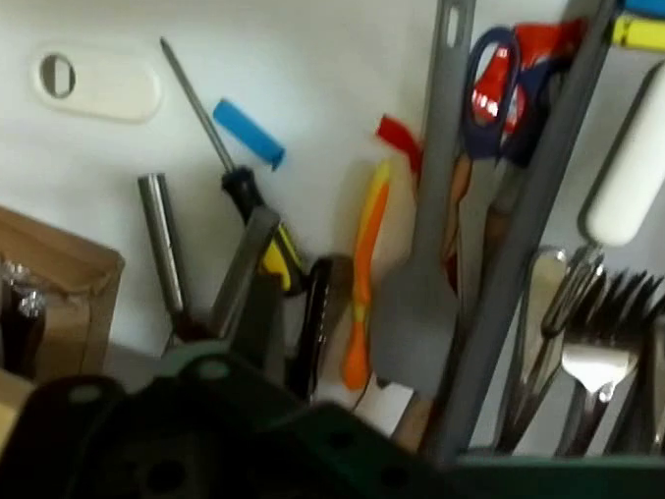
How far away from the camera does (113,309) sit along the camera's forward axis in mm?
564

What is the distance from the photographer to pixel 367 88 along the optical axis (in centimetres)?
45.9

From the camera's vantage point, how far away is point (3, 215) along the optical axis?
55.4 centimetres

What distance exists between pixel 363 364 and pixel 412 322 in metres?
0.05

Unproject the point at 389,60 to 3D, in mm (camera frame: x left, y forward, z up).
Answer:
(-36, 450, 119)

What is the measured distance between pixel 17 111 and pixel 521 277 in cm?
38.3

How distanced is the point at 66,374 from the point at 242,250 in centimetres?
17.3

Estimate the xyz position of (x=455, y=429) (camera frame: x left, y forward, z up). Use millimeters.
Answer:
(-80, 472, -117)

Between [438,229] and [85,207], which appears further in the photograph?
[85,207]

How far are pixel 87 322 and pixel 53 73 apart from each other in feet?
0.60

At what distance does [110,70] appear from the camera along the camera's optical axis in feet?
1.65

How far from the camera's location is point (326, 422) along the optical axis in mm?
96

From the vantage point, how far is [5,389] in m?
0.37

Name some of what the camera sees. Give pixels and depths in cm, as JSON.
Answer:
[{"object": "tray", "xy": [546, 183], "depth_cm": 40.8}, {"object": "spatula", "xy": [425, 300], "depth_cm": 46.7}]

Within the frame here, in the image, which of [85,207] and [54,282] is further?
[85,207]

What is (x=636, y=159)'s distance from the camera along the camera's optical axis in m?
0.40

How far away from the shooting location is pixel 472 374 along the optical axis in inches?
17.92
